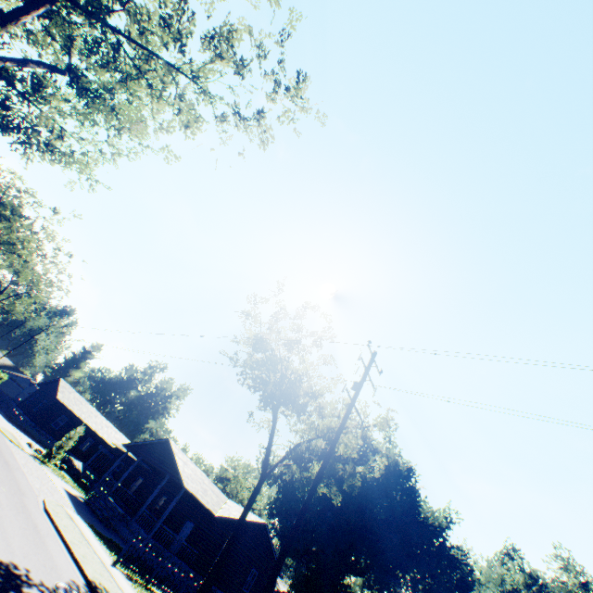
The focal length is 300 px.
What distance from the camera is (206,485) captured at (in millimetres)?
26578

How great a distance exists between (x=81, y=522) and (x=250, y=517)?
15.4m

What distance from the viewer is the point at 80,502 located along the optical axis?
21625 mm

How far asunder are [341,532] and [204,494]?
84.2 ft

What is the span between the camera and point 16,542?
8.70 m

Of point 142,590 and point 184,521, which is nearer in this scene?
point 142,590

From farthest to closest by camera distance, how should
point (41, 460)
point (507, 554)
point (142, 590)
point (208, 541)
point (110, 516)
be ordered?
point (507, 554), point (41, 460), point (208, 541), point (110, 516), point (142, 590)

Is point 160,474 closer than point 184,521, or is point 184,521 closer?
point 184,521

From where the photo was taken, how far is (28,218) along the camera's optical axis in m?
42.0

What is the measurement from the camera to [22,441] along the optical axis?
2631cm

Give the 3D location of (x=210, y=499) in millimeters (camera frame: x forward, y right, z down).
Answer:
(24922, -7204, 17095)

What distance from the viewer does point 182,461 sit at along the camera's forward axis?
25172 millimetres

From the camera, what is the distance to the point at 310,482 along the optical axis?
19.4m

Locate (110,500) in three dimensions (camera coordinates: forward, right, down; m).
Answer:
(23.78, -14.90, 16.39)

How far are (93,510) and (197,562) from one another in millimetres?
8765

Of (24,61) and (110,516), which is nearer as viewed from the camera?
(24,61)

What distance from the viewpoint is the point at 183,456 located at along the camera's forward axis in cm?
2662

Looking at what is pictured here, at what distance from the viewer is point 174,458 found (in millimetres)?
24328

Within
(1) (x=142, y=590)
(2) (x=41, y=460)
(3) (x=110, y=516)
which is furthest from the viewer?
(2) (x=41, y=460)

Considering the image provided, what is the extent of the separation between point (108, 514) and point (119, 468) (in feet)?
57.1

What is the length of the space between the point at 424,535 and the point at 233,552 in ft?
92.6

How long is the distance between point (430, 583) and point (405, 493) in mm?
10463

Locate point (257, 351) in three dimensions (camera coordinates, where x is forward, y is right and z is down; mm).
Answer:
(24984, -3318, 4646)
